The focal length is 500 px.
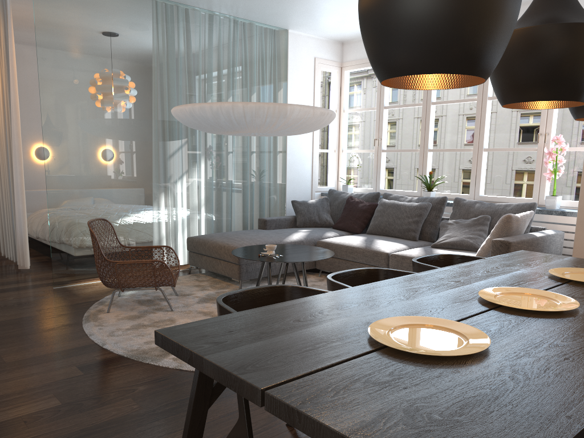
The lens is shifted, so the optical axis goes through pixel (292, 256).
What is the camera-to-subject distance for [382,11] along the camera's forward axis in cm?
122

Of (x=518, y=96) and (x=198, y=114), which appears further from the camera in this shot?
(x=198, y=114)

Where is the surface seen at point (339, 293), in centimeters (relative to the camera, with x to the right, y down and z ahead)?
(19, 15, 204)

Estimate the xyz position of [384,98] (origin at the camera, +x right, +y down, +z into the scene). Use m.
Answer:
(1.15, -1.98, 6.31)

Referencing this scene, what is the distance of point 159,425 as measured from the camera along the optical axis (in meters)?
2.32

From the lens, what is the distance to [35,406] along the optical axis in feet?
8.11

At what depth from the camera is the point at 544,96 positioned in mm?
1679

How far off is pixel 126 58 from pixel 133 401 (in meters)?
3.62

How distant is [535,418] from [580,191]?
3.40m

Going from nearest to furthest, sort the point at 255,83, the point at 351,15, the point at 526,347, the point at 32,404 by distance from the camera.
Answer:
1. the point at 526,347
2. the point at 32,404
3. the point at 351,15
4. the point at 255,83

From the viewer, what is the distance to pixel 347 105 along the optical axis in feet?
141

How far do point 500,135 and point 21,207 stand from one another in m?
60.9

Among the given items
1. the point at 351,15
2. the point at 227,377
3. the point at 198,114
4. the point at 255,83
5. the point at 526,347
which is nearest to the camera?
the point at 227,377

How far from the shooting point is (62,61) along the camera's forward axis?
451cm

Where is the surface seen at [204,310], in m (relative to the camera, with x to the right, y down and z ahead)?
(-0.71, 0.43, 4.07)

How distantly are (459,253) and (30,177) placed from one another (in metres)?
6.26

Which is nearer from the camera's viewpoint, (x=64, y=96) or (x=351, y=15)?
(x=64, y=96)

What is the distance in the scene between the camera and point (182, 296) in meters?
4.52

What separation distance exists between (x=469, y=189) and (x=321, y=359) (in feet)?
211

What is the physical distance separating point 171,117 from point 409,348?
452cm

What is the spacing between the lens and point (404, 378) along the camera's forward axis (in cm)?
123

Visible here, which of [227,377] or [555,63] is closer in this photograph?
[227,377]

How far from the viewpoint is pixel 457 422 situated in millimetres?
1026
